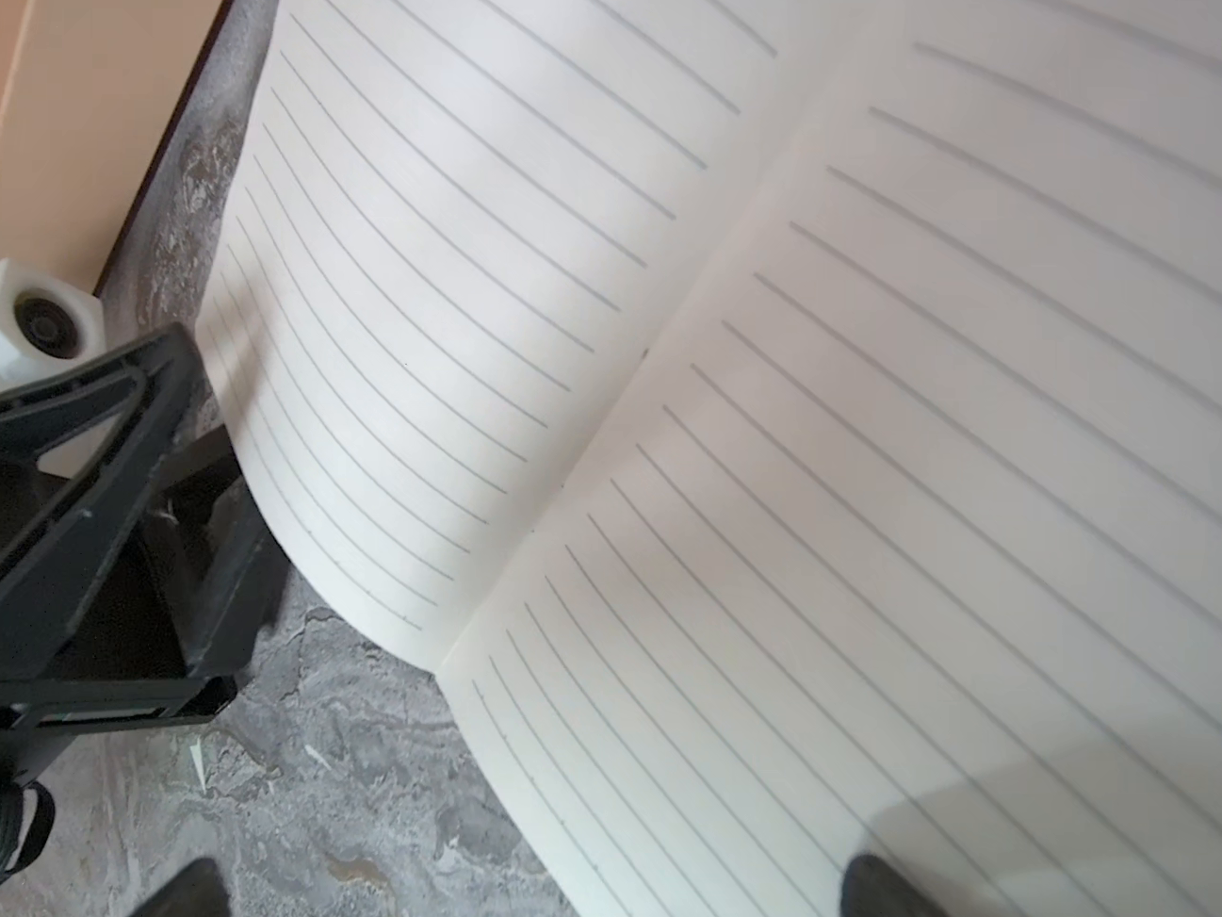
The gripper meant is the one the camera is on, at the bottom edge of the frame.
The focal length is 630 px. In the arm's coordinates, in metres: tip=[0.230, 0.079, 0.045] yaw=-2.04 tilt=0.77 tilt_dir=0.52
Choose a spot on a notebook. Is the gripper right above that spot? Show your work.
Notebook: pixel (848, 376)
Spot straight below the gripper: (662, 806)
Offset right in the image ≈ 0.032 m
Offset up in the image ≈ 0.074 m
Image right, in the arm's axes = (cos(yaw), sin(yaw)) = (cos(-2.04), sin(-2.04)) = (-0.452, -0.892)
Image up, in the arm's axes = (-sin(yaw), cos(yaw)) = (0.892, -0.452)
Move = offset right × image right + offset up × image up = 0.032 × (-0.452, -0.892) + 0.074 × (0.892, -0.452) = (0.052, -0.062) m
New position = tip + move = (0.230, 0.079) + (0.052, -0.062) = (0.282, 0.017) m
Distance to move = √(0.052² + (-0.062)²) = 0.081 m
Lined up (within 0.02 m)? 0.081 ≥ 0.02, so no
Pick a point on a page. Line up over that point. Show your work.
Page: pixel (509, 149)
Spot straight below the gripper: (662, 806)
Offset right in the image ≈ -0.019 m
Offset up in the image ≈ 0.113 m
Image right, in the arm's axes = (cos(yaw), sin(yaw)) = (cos(-2.04), sin(-2.04)) = (-0.452, -0.892)
Image up, in the arm's axes = (-sin(yaw), cos(yaw)) = (0.892, -0.452)
Move = offset right × image right + offset up × image up = -0.019 × (-0.452, -0.892) + 0.113 × (0.892, -0.452) = (0.109, -0.034) m
New position = tip + move = (0.230, 0.079) + (0.109, -0.034) = (0.339, 0.045) m
Distance to move = √(0.109² + (-0.034)²) = 0.114 m
Lined up to begin with (within 0.02 m)? 0.114 ≥ 0.02, so no
